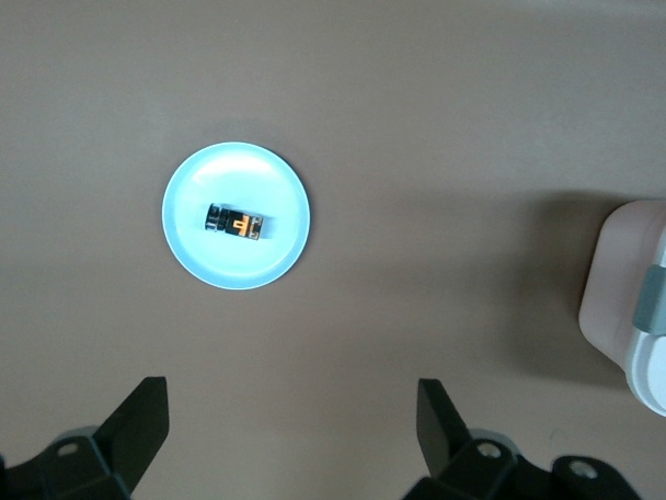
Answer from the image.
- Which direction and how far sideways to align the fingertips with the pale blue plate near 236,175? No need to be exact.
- left: 9 cm
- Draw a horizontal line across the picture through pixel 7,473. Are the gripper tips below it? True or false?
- false
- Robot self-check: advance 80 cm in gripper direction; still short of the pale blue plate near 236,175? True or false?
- false
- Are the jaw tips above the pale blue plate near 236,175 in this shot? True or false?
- false
